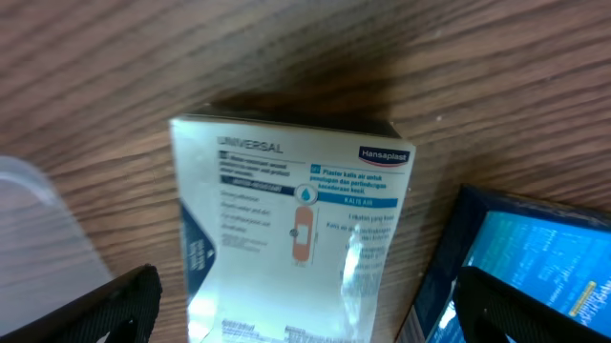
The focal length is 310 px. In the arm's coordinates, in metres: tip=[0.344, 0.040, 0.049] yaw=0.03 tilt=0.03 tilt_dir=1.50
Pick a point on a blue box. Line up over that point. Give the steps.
Blue box: pixel (533, 241)
Spot straight below the gripper: (302, 244)
Offset right in the picture ≈ 0.092 m
Offset up in the picture ≈ -0.005 m
Picture right, in the arm's axes = (cos(yaw), sin(yaw)) = (cos(0.03), sin(0.03)) = (1.000, 0.030)
Picture up, in the arm's axes = (-sin(yaw), cos(yaw)) = (-0.030, 1.000)
Move = offset right × picture right + offset up × picture up = 0.092 × (1.000, 0.030) + (-0.005) × (-0.030, 1.000) = (0.092, -0.002) m
Target = tip + move = (0.344, 0.040) + (0.092, -0.002) = (0.436, 0.038) m
Length of the move = √(0.092² + (-0.002)²) = 0.092 m
Lined up before moving (within 0.02 m)? 0.092 ≥ 0.02, so no
